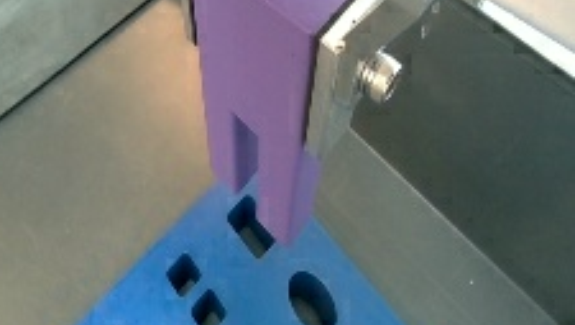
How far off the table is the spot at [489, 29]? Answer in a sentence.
Its height is 16.3 cm.
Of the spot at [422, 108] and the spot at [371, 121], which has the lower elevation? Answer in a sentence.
It's the spot at [371, 121].
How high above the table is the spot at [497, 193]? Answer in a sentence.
It's 6.1 cm up.
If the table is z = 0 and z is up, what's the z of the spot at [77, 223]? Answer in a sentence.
It's 0.0 cm up.
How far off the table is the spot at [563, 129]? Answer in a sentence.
It's 13.7 cm up.
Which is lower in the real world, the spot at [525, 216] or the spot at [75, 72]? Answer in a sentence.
The spot at [75, 72] is lower.
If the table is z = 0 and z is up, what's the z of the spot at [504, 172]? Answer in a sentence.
Its height is 8.0 cm.
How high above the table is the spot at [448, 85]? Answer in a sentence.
Its height is 11.0 cm.
